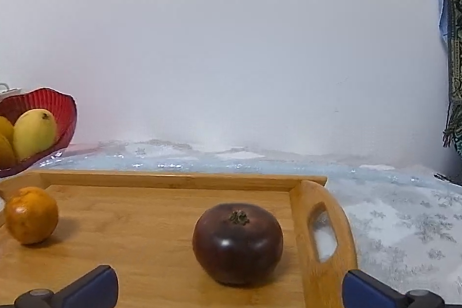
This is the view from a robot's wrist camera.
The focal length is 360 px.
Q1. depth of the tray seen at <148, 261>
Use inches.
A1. about 11.0 inches

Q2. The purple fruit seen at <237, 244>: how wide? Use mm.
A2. about 64 millimeters

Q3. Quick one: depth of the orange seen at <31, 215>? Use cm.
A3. about 27.4 centimeters

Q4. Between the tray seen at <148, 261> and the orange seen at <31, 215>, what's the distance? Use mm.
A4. about 109 millimeters

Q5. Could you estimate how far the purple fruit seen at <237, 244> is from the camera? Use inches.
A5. about 9.3 inches

